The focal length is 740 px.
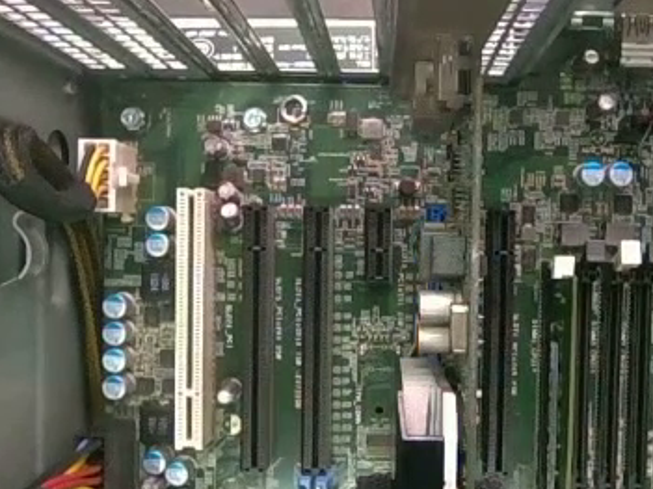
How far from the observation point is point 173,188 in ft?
0.841

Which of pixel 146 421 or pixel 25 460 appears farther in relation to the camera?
pixel 146 421

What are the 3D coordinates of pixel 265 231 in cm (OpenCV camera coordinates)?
(-2.0, -0.4, 24.7)

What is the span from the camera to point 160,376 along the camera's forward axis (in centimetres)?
25.5

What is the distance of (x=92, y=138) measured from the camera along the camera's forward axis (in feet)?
0.849

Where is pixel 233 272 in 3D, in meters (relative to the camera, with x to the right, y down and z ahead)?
(-0.031, 0.010, 0.253)

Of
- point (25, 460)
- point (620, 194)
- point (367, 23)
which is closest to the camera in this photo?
point (367, 23)

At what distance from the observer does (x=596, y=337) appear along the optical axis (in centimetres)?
24.1

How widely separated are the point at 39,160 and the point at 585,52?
172 mm

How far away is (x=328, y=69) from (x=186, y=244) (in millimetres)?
73

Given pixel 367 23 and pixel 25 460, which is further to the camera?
pixel 25 460

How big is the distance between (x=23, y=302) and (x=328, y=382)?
0.098m

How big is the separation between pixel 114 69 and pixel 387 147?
0.304 feet

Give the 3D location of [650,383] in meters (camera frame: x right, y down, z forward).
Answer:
(0.111, 0.048, 0.239)

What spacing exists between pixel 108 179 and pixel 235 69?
0.054 metres

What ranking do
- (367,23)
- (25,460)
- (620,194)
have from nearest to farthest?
(367,23), (25,460), (620,194)

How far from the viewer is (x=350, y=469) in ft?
0.816

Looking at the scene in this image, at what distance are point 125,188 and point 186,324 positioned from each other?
48 mm

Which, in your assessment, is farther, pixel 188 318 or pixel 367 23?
pixel 188 318

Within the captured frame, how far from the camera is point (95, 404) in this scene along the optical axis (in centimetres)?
25.5

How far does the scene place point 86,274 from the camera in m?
0.250

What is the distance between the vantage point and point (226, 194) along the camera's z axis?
245 millimetres

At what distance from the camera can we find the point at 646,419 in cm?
23.7
